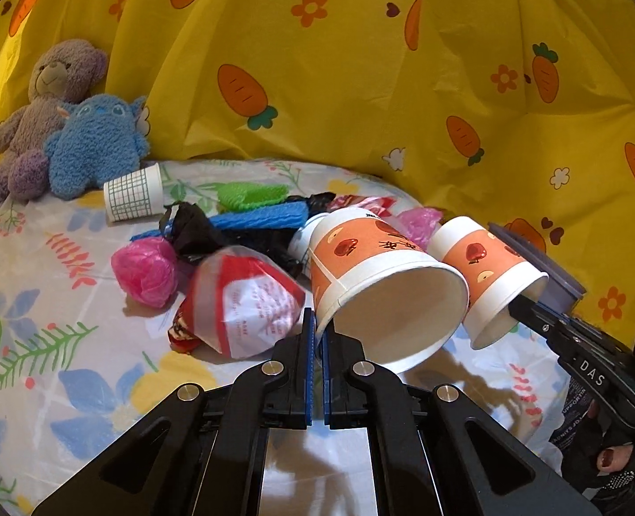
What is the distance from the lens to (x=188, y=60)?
30.2 centimetres

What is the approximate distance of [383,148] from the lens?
50.6cm

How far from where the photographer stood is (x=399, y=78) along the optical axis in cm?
39.9

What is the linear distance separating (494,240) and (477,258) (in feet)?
0.085

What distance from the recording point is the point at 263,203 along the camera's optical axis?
0.259 metres

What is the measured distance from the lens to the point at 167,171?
39.2 centimetres

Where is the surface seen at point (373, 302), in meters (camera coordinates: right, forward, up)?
(0.031, 0.145, -0.025)

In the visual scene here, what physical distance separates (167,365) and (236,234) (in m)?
0.122

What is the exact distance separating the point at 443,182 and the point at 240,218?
2.067 feet

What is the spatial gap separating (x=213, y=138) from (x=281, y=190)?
10.78 inches

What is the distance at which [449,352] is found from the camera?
0.779ft

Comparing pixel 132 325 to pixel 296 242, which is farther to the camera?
pixel 296 242

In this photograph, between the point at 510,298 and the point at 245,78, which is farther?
the point at 245,78

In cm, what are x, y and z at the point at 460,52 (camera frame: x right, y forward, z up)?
(35.3, 44.5, 50.1)

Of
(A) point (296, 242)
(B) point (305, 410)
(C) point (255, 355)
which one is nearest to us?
(B) point (305, 410)

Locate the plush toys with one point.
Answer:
[74,124]

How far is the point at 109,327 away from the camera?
6.44 inches

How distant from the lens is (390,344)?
0.148 meters

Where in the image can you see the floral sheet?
(78, 389)
